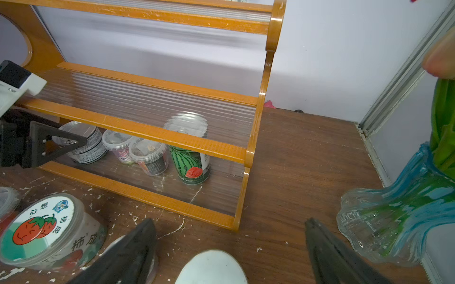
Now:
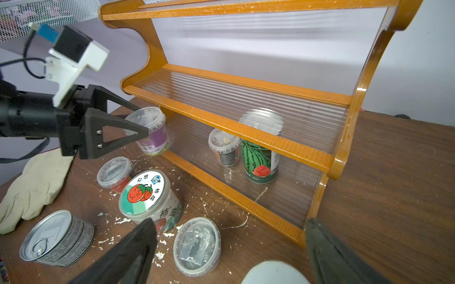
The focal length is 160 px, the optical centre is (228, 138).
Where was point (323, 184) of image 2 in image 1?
[247, 173]
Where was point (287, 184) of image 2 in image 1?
[219, 179]
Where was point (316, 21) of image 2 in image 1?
[232, 31]
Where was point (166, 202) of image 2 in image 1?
[79, 230]
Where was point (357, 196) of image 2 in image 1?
[272, 177]
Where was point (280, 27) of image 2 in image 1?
[201, 32]
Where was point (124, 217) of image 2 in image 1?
[12, 268]
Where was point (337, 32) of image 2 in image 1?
[248, 43]
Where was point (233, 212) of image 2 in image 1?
[168, 218]
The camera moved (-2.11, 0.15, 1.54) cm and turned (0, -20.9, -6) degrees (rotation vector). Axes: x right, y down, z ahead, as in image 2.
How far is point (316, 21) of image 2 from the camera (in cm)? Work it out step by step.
In image 1: (232, 31)
Lens distortion: small, but non-square pixels can throw off triangulation
Depth by eye: about 39.6 cm
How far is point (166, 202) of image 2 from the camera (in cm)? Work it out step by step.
In image 1: (79, 230)
Lens distortion: small, but non-square pixels can throw off triangulation
Depth by eye: about 27.6 cm
